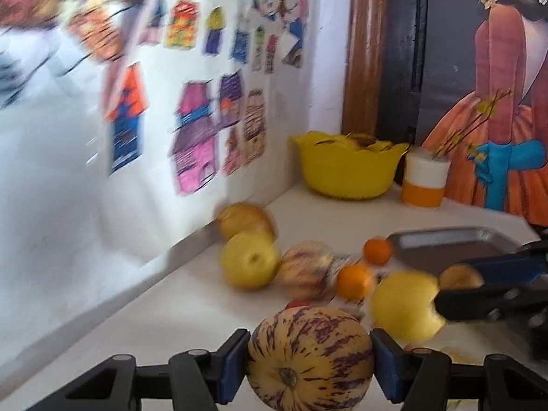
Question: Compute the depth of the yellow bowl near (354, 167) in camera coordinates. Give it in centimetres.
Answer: 52.2 cm.

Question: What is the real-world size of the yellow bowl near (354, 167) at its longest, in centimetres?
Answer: 15.8 cm.

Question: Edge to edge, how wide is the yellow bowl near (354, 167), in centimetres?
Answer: 10.3 cm.

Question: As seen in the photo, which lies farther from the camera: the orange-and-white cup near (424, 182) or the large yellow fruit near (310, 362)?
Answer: The orange-and-white cup.

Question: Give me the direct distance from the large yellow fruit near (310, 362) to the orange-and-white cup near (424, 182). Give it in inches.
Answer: 19.7 in.

